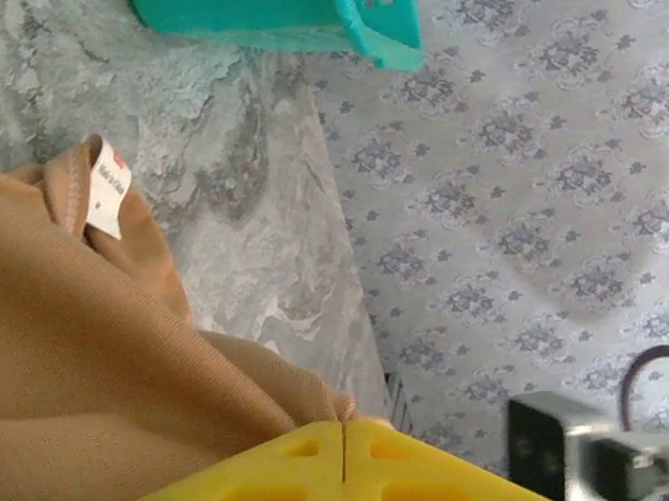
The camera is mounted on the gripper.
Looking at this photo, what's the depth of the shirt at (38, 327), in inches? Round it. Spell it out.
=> five inches
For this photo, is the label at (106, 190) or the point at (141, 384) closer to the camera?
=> the point at (141, 384)
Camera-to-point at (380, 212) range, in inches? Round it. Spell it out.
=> twenty-four inches
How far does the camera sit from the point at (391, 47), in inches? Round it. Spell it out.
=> eleven inches
